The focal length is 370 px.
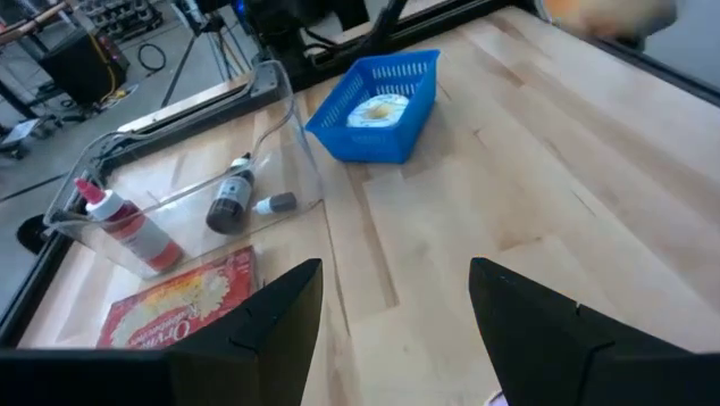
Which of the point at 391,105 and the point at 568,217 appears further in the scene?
the point at 391,105

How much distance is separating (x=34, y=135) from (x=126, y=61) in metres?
1.41

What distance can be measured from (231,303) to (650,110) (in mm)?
417

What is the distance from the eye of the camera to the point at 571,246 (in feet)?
0.89

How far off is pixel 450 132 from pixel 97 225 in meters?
0.36

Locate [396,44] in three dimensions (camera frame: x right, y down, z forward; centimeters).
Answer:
(5.9, -25.3, 59.0)

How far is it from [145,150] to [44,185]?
312.8 centimetres

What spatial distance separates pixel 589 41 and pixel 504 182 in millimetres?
258

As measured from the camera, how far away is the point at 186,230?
373mm

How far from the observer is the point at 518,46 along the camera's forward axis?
19.26 inches

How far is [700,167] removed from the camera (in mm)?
280

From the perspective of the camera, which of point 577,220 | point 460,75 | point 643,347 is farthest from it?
point 460,75

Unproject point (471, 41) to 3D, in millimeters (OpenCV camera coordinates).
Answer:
(164, -237, 538)

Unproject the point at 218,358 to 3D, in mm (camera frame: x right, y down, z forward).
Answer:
(-18, 19, 46)

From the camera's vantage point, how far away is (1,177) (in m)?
3.30

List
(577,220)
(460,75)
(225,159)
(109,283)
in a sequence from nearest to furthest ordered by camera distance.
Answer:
(577,220), (109,283), (460,75), (225,159)

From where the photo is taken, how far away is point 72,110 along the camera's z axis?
370.1 centimetres

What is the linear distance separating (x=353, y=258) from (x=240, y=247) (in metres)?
0.13

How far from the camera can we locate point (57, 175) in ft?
9.69

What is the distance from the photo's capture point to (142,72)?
13.432ft

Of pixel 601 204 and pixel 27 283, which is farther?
pixel 27 283

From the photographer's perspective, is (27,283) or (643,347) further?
(27,283)

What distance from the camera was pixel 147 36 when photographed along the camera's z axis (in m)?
4.96
